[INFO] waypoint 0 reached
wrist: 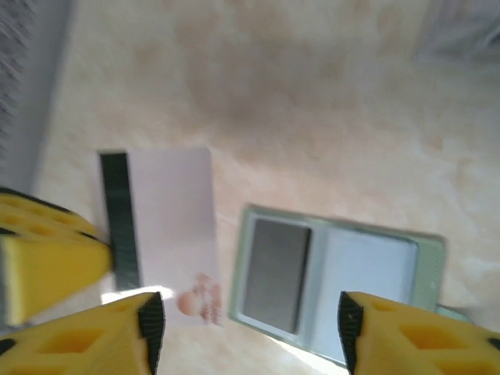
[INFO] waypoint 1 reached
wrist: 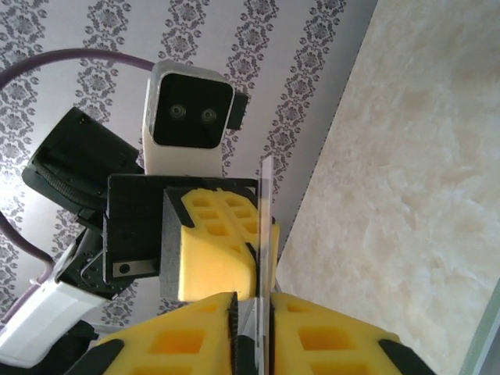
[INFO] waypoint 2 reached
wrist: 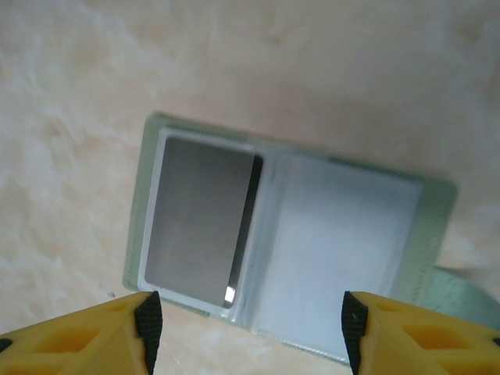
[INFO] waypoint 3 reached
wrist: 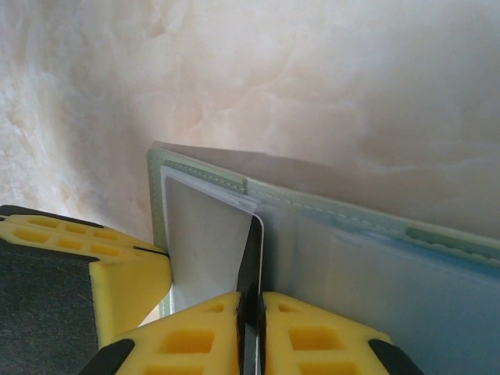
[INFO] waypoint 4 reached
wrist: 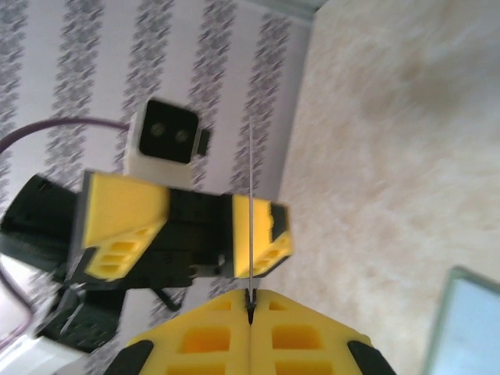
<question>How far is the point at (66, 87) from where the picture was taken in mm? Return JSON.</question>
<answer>{"value_mm": 634}</answer>
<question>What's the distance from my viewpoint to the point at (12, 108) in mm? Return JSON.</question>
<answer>{"value_mm": 617}</answer>
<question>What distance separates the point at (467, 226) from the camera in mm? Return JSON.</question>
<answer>{"value_mm": 250}</answer>
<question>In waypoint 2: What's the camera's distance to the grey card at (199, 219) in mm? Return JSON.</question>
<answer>{"value_mm": 165}</answer>
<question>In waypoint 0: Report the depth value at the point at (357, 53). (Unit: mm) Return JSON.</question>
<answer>{"value_mm": 242}</answer>
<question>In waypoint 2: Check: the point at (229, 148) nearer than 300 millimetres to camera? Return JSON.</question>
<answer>{"value": true}</answer>
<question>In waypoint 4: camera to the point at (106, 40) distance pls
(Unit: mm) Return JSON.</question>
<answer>{"value_mm": 639}</answer>
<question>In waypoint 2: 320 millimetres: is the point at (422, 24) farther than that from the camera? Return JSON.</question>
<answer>{"value": false}</answer>
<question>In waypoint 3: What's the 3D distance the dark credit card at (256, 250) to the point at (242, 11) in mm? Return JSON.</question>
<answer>{"value_mm": 69}</answer>
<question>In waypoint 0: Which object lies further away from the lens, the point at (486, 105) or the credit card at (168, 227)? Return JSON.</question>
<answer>{"value": "point at (486, 105)"}</answer>
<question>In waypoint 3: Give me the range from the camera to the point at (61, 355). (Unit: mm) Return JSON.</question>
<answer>{"value_mm": 99}</answer>
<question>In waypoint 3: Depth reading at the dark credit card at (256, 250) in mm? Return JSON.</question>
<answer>{"value_mm": 93}</answer>
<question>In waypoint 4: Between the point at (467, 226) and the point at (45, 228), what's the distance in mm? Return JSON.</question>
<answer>{"value_mm": 334}</answer>
